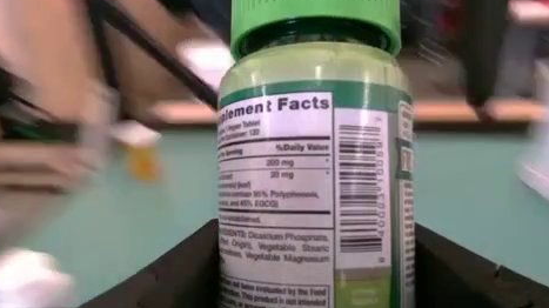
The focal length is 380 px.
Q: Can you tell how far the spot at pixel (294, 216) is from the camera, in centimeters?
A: About 7.5 cm.
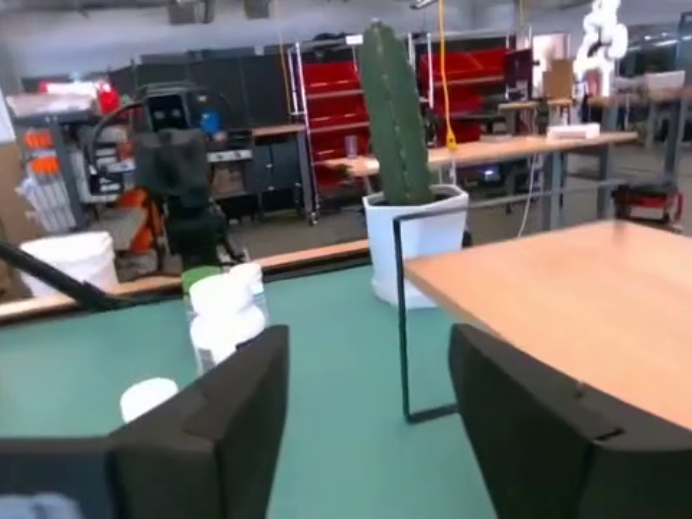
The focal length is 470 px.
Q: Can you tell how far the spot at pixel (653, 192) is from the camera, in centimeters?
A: About 326.6 cm.
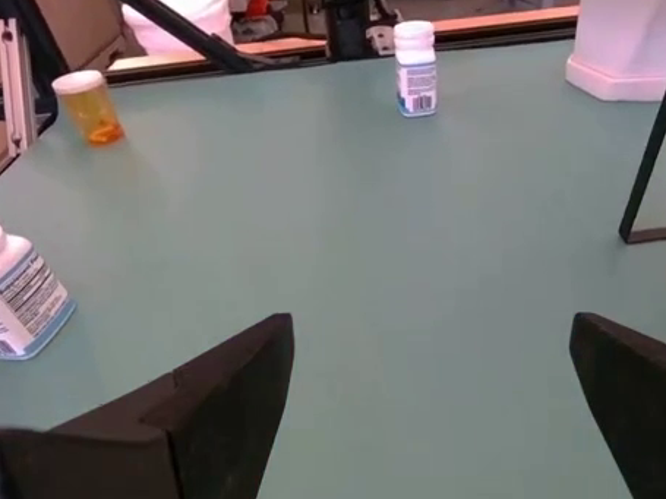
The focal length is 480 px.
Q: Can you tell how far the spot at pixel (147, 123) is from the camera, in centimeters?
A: About 54.1 cm.
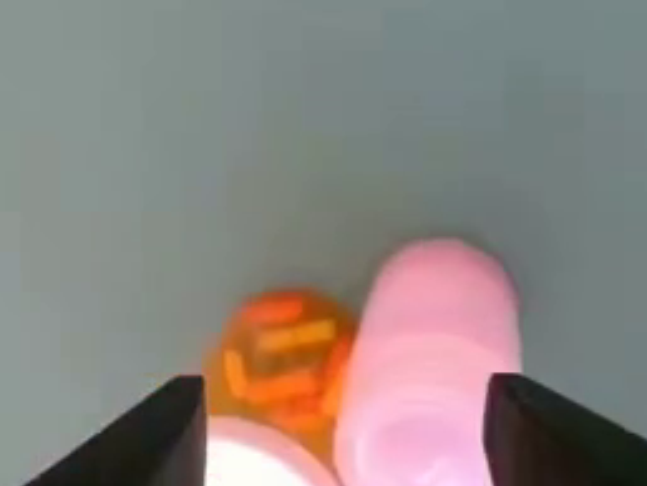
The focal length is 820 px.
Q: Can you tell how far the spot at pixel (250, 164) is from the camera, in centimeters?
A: About 17.9 cm.
